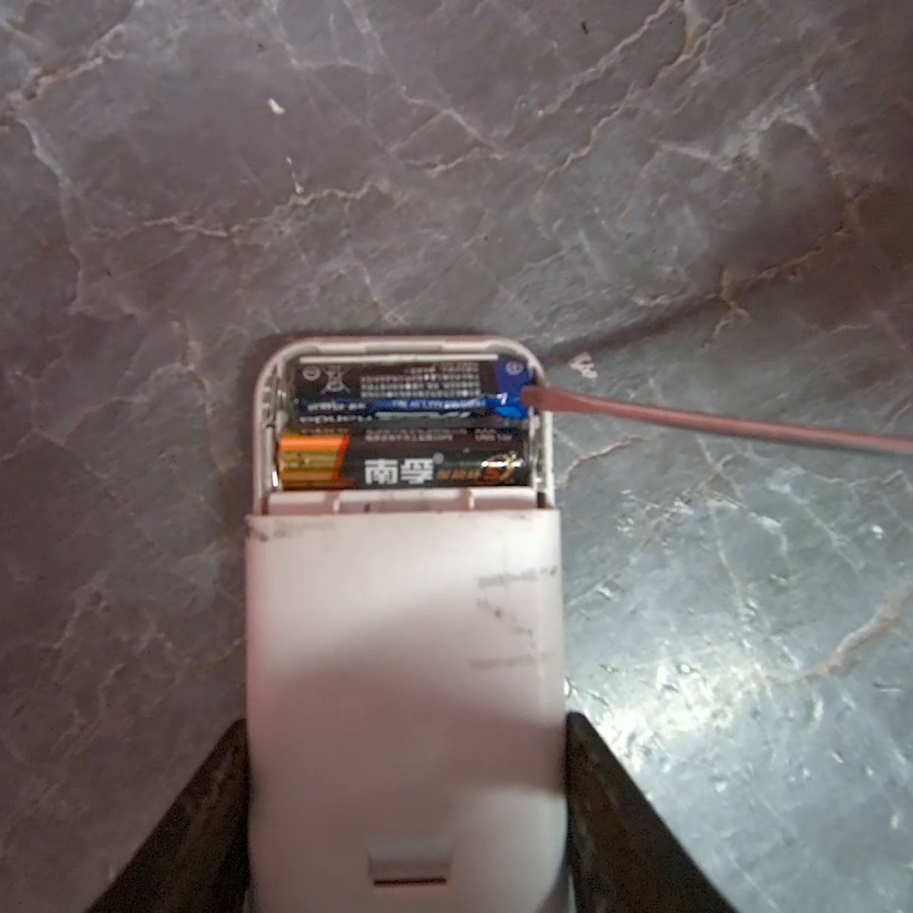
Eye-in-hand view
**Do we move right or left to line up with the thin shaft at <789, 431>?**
right

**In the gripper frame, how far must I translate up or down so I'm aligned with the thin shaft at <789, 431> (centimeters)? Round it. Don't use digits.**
four centimetres up

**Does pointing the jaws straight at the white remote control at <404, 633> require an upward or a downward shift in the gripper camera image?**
up

